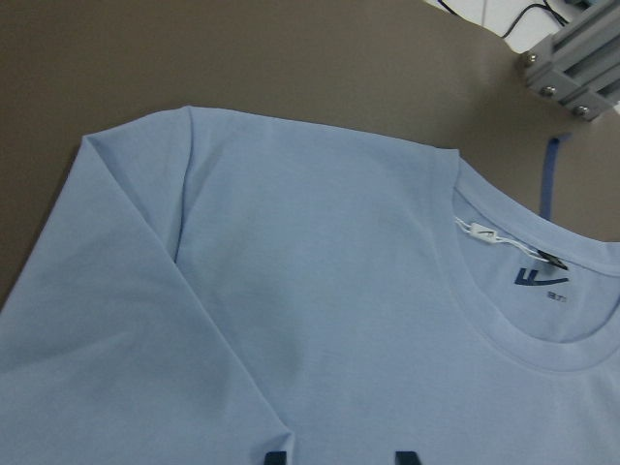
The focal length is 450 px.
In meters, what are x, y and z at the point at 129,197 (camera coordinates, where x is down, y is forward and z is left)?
(-0.017, 0.202, 0.081)

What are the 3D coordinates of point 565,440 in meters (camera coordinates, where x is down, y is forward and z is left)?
(0.117, 0.256, -0.146)

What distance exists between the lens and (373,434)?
0.21 metres

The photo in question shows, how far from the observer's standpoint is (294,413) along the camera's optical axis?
20.3 cm

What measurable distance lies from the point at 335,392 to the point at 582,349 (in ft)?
0.56

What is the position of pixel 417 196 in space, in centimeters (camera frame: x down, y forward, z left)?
(-2.3, 26.3, -6.2)

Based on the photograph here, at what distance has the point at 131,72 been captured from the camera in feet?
0.72

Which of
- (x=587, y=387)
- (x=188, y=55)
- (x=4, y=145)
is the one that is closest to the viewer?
(x=4, y=145)

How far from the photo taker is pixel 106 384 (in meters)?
0.18

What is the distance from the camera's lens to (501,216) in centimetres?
28.4

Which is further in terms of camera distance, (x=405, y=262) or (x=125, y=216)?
(x=405, y=262)

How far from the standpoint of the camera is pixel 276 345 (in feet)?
0.68

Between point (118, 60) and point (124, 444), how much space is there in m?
0.17

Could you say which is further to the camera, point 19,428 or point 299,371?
point 299,371

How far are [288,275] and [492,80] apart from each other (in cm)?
21.2

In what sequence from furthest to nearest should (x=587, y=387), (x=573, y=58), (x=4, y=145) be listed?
1. (x=573, y=58)
2. (x=587, y=387)
3. (x=4, y=145)

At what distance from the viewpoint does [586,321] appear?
11.34 inches

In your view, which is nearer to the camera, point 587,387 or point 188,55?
point 188,55

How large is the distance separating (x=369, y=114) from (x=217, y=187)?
0.11m

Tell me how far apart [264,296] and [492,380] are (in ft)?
0.45

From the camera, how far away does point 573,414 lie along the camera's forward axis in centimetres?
26.3

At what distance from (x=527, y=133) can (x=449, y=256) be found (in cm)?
12.3

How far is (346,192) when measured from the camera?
0.25 m
